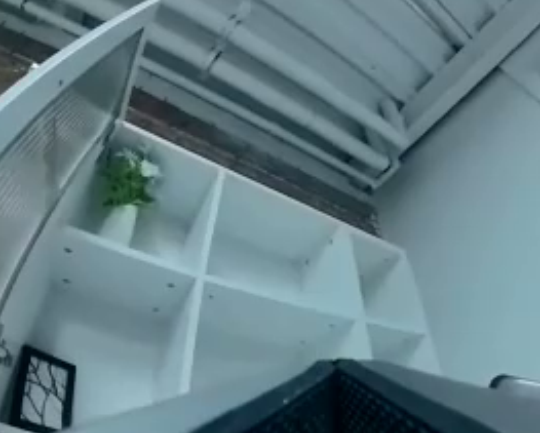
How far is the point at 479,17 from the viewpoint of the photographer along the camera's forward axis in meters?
1.216

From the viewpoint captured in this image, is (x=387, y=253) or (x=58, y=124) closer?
(x=58, y=124)

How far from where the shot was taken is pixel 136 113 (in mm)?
1189

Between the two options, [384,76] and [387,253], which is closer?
[387,253]

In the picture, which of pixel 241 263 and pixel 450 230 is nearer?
pixel 241 263

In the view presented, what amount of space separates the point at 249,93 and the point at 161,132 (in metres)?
0.389

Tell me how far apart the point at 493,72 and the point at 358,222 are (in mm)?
1088

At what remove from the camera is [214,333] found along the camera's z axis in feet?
2.529

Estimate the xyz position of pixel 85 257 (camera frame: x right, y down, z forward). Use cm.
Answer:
(-33.7, 7.4, 53.4)

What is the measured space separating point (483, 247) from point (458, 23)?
1167 millimetres

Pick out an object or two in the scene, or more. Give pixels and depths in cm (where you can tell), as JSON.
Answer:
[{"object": "cabinet door", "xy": [11, 228]}, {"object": "potted plant", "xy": [128, 183], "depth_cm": 71.6}]

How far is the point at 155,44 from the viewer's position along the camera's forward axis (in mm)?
1104

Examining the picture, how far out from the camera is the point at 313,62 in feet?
4.993

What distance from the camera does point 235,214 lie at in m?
0.908

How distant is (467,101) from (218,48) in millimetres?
1266

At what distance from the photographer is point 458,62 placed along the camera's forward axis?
134.2 cm

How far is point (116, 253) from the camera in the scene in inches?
20.36

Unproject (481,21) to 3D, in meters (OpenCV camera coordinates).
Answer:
(1.076, -1.045, 1.228)
